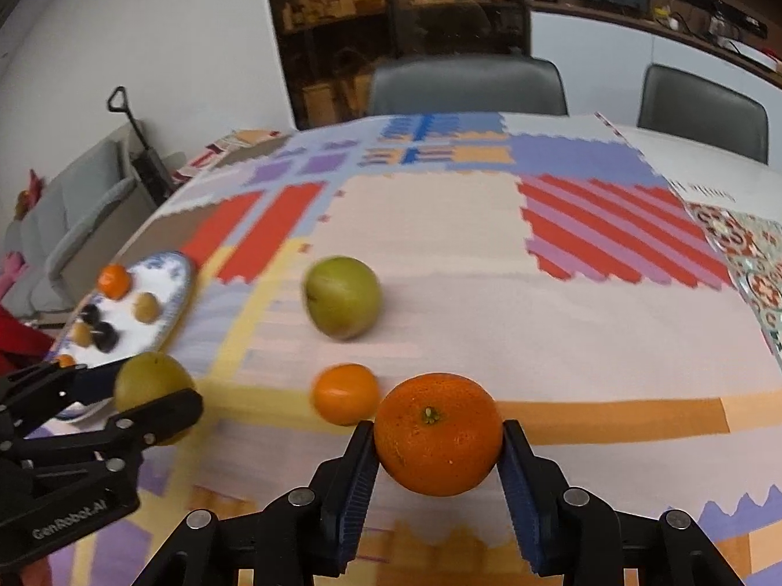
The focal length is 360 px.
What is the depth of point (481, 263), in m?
0.26
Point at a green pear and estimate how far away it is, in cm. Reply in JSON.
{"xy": [343, 297], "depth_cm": 19.1}
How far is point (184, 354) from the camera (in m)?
0.22
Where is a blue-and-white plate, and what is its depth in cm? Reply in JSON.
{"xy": [166, 273], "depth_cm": 28.5}
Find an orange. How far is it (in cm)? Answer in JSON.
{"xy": [437, 425], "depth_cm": 9.7}
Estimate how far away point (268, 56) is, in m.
1.08
